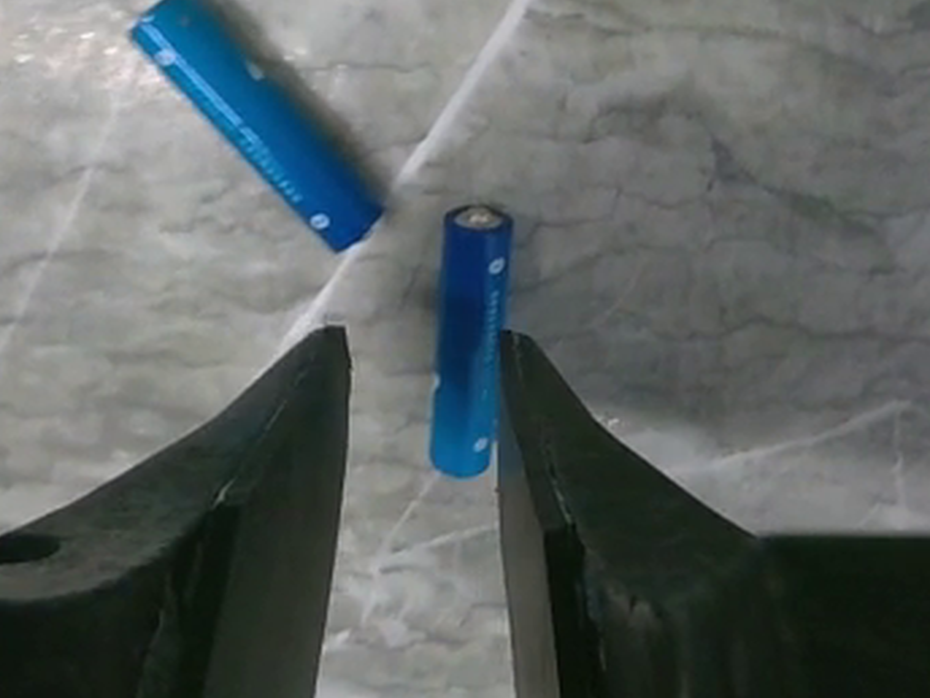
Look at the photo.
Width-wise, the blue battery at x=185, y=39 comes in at 1.1 centimeters.
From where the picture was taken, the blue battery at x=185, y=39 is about 14.4 centimeters away.
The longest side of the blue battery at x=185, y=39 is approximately 4.2 centimeters.
